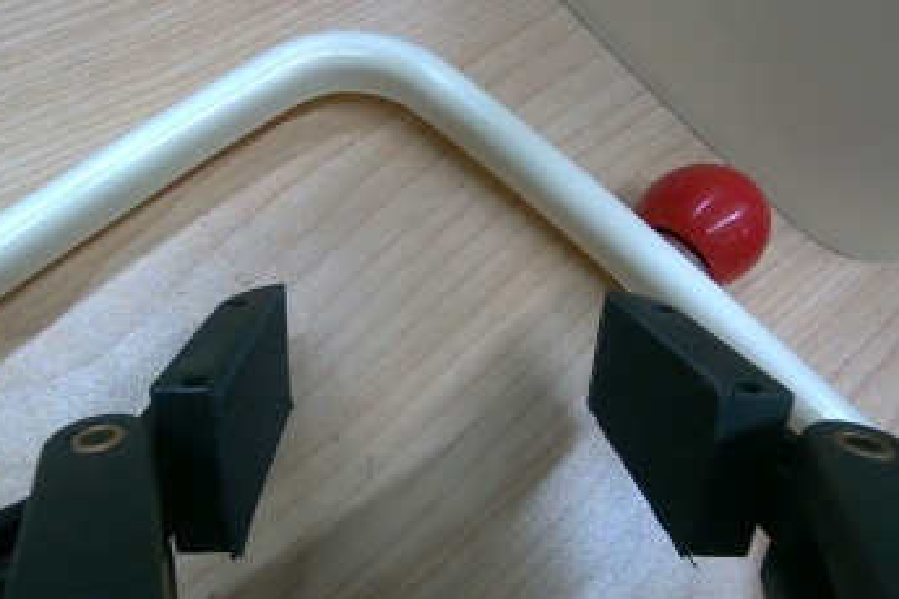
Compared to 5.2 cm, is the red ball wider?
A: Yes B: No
B

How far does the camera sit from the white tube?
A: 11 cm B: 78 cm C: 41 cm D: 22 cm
A

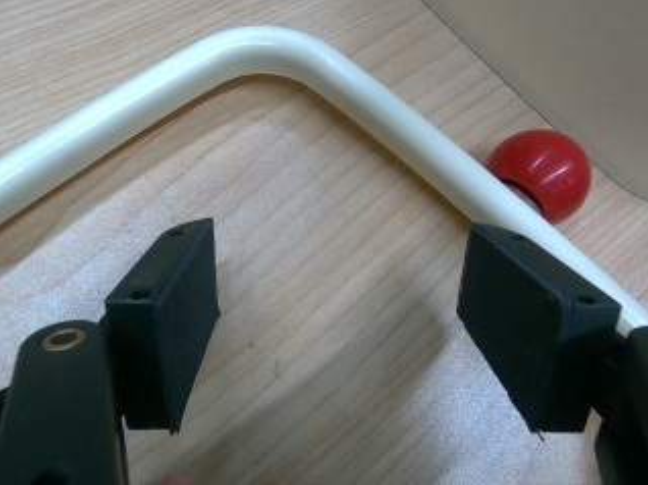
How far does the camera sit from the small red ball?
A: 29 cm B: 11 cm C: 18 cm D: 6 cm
B

